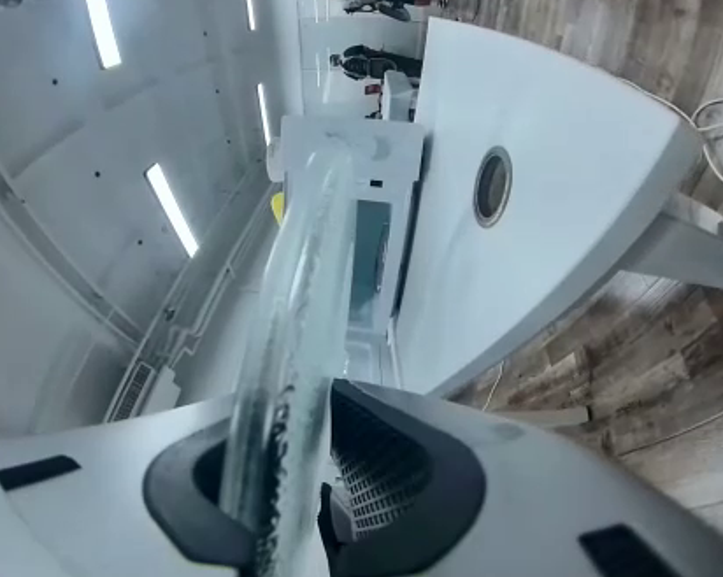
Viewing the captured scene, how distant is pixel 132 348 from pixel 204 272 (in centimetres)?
142.2

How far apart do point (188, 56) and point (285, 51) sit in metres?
1.695

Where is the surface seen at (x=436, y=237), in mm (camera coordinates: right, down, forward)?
(96, -63, 332)

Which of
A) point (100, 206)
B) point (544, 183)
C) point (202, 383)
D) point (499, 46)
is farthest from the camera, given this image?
point (202, 383)

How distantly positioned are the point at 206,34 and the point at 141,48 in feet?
4.690

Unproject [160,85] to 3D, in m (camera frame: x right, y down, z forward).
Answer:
(-2.416, -2.492, 2.100)

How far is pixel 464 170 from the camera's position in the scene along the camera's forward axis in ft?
0.796

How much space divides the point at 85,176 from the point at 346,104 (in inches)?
153.85

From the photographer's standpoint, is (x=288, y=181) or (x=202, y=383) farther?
(x=202, y=383)

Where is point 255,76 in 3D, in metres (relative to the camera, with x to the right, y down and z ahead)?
(-1.838, -3.877, 3.660)

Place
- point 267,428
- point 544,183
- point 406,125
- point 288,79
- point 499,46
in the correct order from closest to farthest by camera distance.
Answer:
point 267,428 < point 544,183 < point 499,46 < point 406,125 < point 288,79

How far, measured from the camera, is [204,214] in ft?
12.127

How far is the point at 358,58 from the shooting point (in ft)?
7.199

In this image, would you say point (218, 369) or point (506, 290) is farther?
point (218, 369)

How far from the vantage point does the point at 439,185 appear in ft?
1.079

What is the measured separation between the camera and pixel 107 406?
6.867 feet

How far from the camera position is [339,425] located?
0.101 m

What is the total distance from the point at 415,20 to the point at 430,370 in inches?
180.48

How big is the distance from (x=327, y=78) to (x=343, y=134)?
4.450 m

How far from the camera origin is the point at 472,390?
1.548m

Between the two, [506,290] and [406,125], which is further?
[406,125]

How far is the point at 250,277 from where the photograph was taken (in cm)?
398.3

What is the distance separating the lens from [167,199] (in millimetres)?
2068
